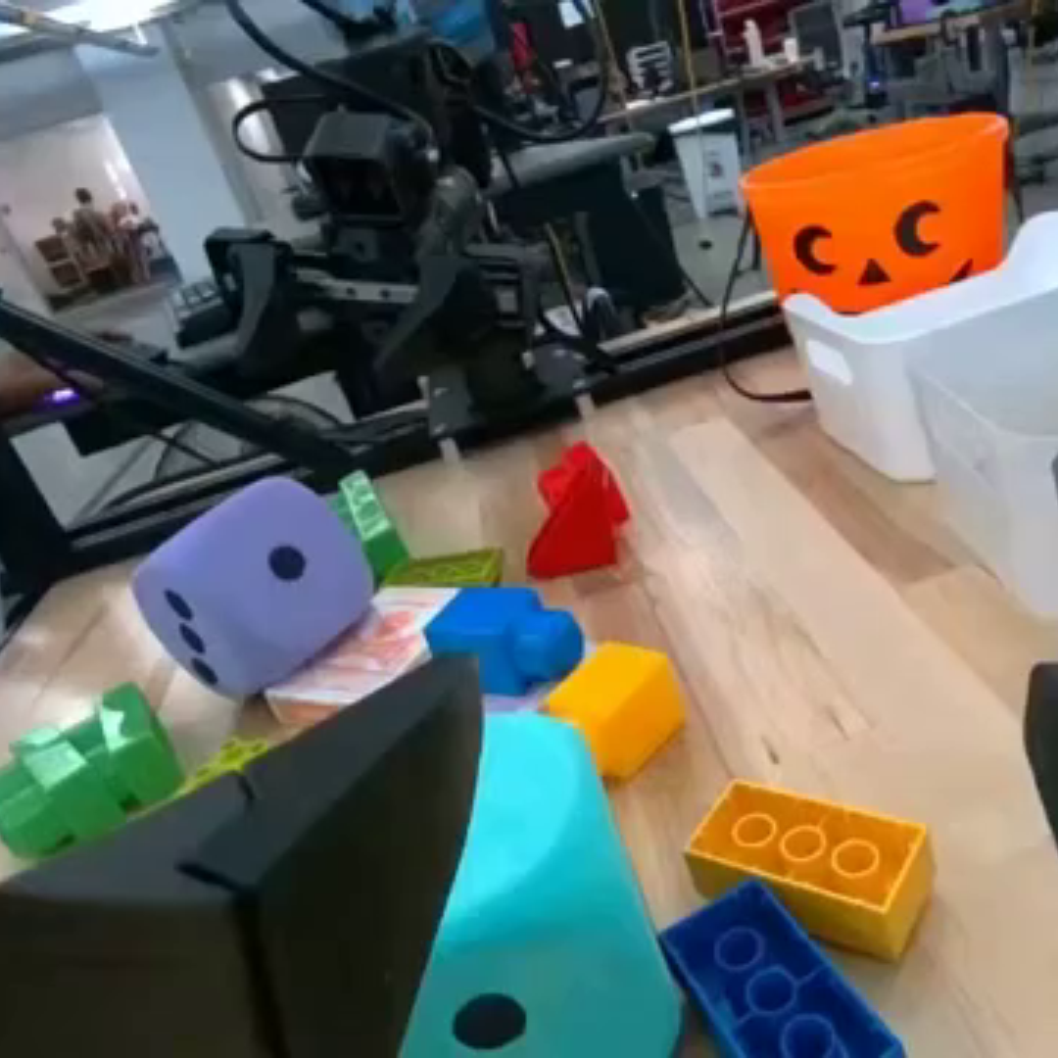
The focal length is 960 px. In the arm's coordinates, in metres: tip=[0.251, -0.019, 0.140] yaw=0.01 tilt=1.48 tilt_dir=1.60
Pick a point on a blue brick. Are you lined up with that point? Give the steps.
Blue brick: at (774, 997)
Where the gripper would land, going straight down: below the picture
Gap right in the picture ≈ -0.019 m
Gap up in the picture ≈ 0.072 m
Picture right, in the arm's axes = (cos(yaw), sin(yaw)) = (cos(0.01), sin(0.01)) = (1.000, 0.010)
Picture up, in the arm's axes = (-sin(yaw), cos(yaw)) = (-0.010, 1.000)
Move = gap right * picture right + gap up * picture up = -0.019 * (1.000, 0.010) + 0.072 * (-0.010, 1.000) = (-0.020, 0.072) m
New position = tip + move = (0.251, -0.019) + (-0.020, 0.072) = (0.231, 0.053) m
Distance to move = sqrt((-0.020)^2 + 0.072^2) = 0.075 m
Lined up (within 0.02 m)? 0.075 >= 0.02, so no
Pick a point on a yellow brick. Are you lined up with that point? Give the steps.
Yellow brick: at (618, 695)
Where the gripper would land, going straight down: below the picture
Gap right in the picture ≈ -0.062 m
Gap up in the picture ≈ 0.197 m
Picture right, in the arm's axes = (cos(yaw), sin(yaw)) = (cos(0.01), sin(0.01)) = (1.000, 0.010)
Picture up, in the arm's axes = (-sin(yaw), cos(yaw)) = (-0.010, 1.000)
Move = gap right * picture right + gap up * picture up = -0.062 * (1.000, 0.010) + 0.197 * (-0.010, 1.000) = (-0.064, 0.196) m
New position = tip + move = (0.251, -0.019) + (-0.064, 0.196) = (0.187, 0.177) m
Distance to move = sqrt((-0.064)^2 + 0.196^2) = 0.206 m
Lined up (within 0.02 m)? 0.206 >= 0.02, so no
